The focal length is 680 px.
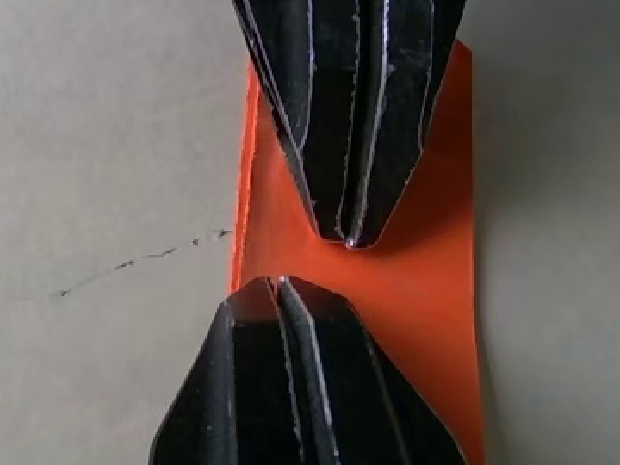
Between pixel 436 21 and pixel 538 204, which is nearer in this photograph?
pixel 436 21

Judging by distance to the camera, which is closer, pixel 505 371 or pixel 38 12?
pixel 505 371

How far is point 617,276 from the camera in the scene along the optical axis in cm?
11.0

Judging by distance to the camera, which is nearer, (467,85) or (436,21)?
(436,21)

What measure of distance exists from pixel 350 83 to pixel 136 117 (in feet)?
0.153

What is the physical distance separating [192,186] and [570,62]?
0.071 meters

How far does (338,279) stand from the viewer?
106 mm

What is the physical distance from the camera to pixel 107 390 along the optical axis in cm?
9.7

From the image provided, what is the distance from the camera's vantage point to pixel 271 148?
11.6 cm

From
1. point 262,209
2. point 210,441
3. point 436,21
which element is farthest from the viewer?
point 262,209

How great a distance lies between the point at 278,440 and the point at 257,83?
0.250 feet

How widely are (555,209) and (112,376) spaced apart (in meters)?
0.075

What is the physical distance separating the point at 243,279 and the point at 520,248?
1.73 inches

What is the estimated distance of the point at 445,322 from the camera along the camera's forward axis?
0.341 feet

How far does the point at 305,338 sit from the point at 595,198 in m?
0.065

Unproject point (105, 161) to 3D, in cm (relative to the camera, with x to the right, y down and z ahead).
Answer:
(-3.5, -1.2, 11.5)

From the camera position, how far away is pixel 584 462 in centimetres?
9.7

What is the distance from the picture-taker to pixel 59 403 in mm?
96

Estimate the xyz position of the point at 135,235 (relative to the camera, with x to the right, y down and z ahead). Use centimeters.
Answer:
(-2.9, 0.0, 10.8)

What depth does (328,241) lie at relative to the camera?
10.8 cm

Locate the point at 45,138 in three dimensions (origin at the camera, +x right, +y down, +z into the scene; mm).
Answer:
(-47, -17, 117)

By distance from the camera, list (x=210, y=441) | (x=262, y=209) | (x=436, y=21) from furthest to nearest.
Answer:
(x=262, y=209), (x=436, y=21), (x=210, y=441)

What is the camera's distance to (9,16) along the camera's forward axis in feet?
0.424
